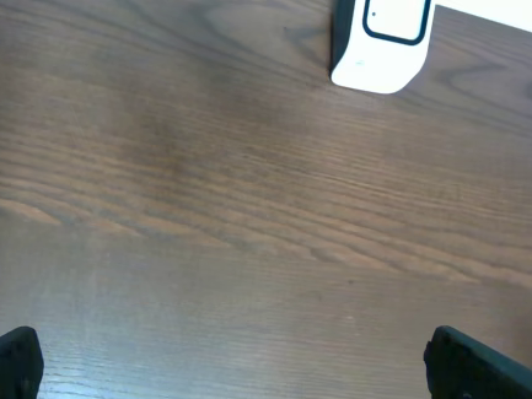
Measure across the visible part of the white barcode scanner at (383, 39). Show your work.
Real size ≈ 9.7 cm
Edge pixels: (334, 37), (428, 41)
Size in pixels = sqrt((428 - 334)^2 + (41 - 37)^2) = 94 px
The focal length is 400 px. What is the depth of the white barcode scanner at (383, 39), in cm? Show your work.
Depth = focal length * real size / size in pixels = 400 * 9.7 / 94 = 41.3 cm
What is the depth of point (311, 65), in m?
0.454
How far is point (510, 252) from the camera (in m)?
0.466
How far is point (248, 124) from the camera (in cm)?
42.2
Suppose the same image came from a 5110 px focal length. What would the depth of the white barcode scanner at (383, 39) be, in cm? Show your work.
Depth = focal length * real size / size in pixels = 5110 * 9.7 / 94 = 527.3 cm
